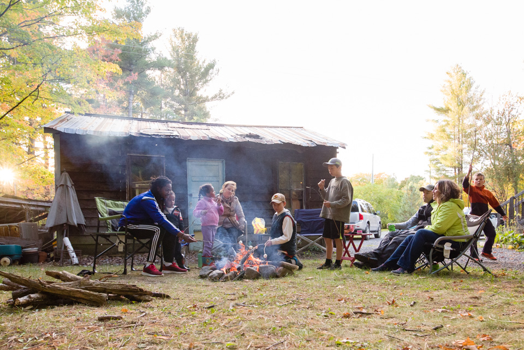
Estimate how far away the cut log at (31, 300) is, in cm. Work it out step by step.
Edge pixels: (13, 302), (48, 296)
Real size: about 26.4 cm
Size in the image = sqrt((48 - 13)^2 + (302 - 296)^2) = 36 px
Focal length: about 360 px
Depth = focal length * real size / size in the image = 360 * 26.4 / 36 = 264.0 cm
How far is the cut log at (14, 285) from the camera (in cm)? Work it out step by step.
Edge pixels: (0, 287), (26, 287)
Real size: about 20.9 cm
Size in the image = 26 - 0 = 26 px
Depth = focal length * real size / size in the image = 360 * 20.9 / 26 = 289.4 cm
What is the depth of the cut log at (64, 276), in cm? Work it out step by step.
Edge pixels: (45, 272), (82, 278)
Real size: about 32.3 cm
Size in the image = sqrt((82 - 45)^2 + (278 - 272)^2) = 37 px
Depth = focal length * real size / size in the image = 360 * 32.3 / 37 = 314.3 cm
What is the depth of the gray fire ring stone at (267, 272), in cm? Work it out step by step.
Edge pixels: (258, 271), (276, 271)
Real size: about 21.2 cm
Size in the image = 276 - 258 = 18 px
Depth = focal length * real size / size in the image = 360 * 21.2 / 18 = 424.0 cm
